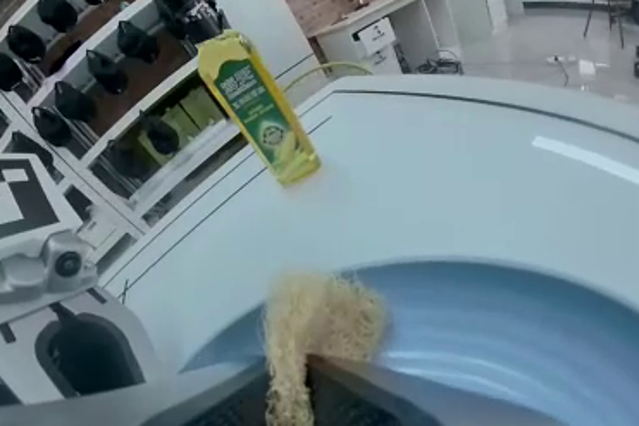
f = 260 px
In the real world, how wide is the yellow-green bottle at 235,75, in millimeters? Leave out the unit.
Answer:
47
